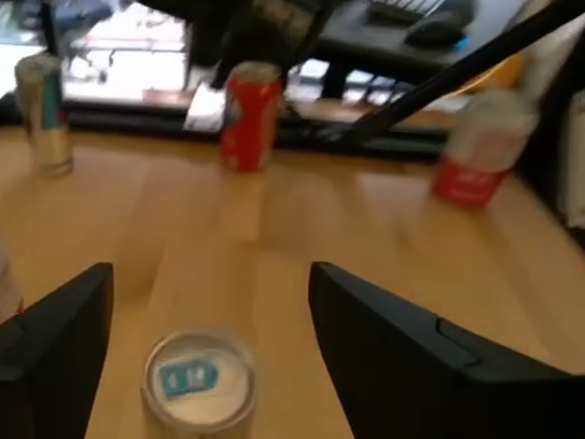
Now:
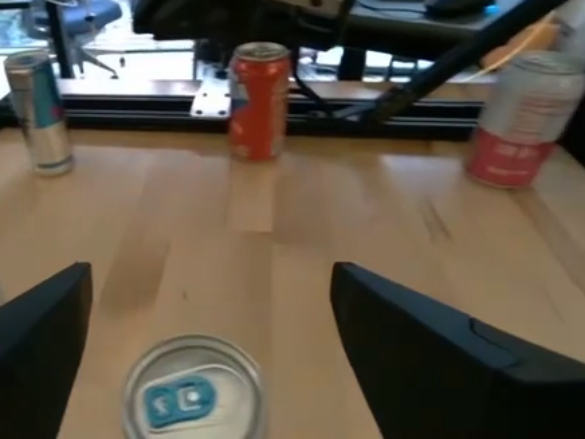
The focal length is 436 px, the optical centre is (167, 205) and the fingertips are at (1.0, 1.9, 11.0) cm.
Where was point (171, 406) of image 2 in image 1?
[181, 381]
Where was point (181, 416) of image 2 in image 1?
[191, 389]
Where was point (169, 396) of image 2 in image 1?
[180, 373]
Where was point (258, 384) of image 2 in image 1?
[251, 365]
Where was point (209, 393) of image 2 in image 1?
[212, 371]
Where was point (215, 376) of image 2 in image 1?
[216, 358]
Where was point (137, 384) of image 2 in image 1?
[153, 363]
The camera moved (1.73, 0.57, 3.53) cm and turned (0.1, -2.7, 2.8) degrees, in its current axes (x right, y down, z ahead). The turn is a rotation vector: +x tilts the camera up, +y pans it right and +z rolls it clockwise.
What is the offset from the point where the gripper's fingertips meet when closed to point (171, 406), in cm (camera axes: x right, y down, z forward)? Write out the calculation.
In image 1: (181, 381)
Lens distortion: small
With the camera's turn undone = (181, 381) rotated by (-0.1, 2.7, -2.8) degrees = (210, 381)
Parallax in x = 210 − 171 = 39 px
Pixels from centre = 210 − 167 = 43 px
Depth = (focal length × move right − pixels from centre × move ahead) / parallax = (436 × 1.73 − 43 × 3.53) / 39 = (754.28 − 151.79) / 39 = 602.49 / 39 = 15.4 cm
Right of the camera = (x − centre x) × depth / focal length = (171 − 167) × 15.4 / 436 = 0.1 cm
Down from the camera = (y − centre y) × depth / focal length = (406 − 205) × 15.4 / 436 = 7.1 cm
From the fingertips = (right, down, depth) − fingertips = (0.1, 7.1, 15.4) − (1.0, 1.9, 11.0) = (-0.9, 5.2, 4.4) cm
Between the fingers? no
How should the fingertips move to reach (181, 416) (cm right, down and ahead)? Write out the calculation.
In image 1: (191, 389)
Lens distortion: small
With the camera's turn undone = (191, 389) rotated by (-0.1, 2.7, -2.8) degrees = (221, 389)
Parallax in x = 221 − 181 = 40 px
Pixels from centre = 221 − 167 = 54 px
Depth = (focal length × move right − pixels from centre × move ahead) / parallax = (436 × 1.73 − 54 × 3.53) / 40 = (754.28 − 190.62) / 40 = 563.66 / 40 = 14.1 cm
Right of the camera = (x − centre x) × depth / focal length = (181 − 167) × 14.1 / 436 = 0.5 cm
Down from the camera = (y − centre y) × depth / focal length = (416 − 205) × 14.1 / 436 = 6.8 cm
From the fingertips = (right, down, depth) − fingertips = (0.5, 6.8, 14.1) − (1.0, 1.9, 11.0) = (-0.5, 4.9, 3.1) cm
Between the fingers? no
